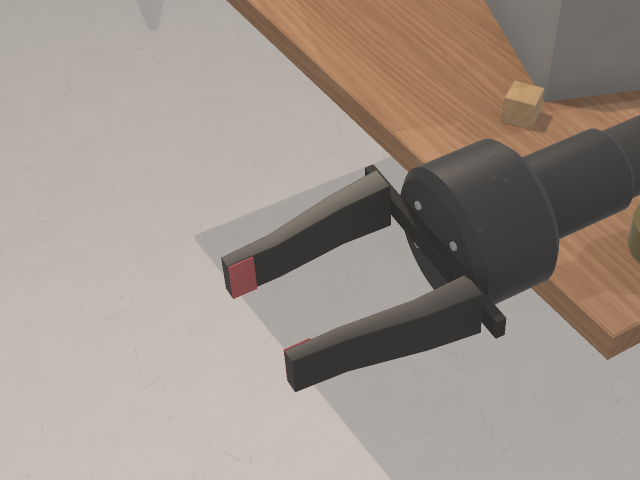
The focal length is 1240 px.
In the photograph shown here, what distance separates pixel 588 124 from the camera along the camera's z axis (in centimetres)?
118.7

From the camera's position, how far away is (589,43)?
1.175 m

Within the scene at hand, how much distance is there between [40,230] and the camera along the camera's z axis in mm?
1983

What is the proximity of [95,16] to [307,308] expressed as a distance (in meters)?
0.897

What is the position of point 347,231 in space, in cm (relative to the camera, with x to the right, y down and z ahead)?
(1.5, -0.5, 65.9)

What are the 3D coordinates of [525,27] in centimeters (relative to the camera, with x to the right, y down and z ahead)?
(20.5, -21.2, 123.5)

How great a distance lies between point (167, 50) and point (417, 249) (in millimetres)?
1762

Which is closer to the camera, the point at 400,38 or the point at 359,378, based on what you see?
the point at 400,38

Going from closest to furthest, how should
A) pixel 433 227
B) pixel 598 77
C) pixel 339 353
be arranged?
pixel 339 353 < pixel 433 227 < pixel 598 77

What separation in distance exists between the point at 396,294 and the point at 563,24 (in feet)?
2.621

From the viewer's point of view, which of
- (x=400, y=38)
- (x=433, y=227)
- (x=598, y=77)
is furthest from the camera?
(x=400, y=38)

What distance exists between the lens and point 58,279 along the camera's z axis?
190.3 centimetres

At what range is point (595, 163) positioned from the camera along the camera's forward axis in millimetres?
647

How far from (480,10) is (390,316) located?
80.2 centimetres

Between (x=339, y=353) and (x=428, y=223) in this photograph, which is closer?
(x=339, y=353)

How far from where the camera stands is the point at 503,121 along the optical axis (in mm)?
1185

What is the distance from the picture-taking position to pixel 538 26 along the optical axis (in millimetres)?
1200

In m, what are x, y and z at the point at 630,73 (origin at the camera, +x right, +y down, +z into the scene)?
(0.305, -0.163, 1.212)

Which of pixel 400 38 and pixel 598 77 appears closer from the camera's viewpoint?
pixel 598 77

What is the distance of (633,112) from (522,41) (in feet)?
0.441

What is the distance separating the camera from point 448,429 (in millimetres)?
1702

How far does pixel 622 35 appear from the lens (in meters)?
1.177

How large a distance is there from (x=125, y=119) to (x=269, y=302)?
1.716 ft
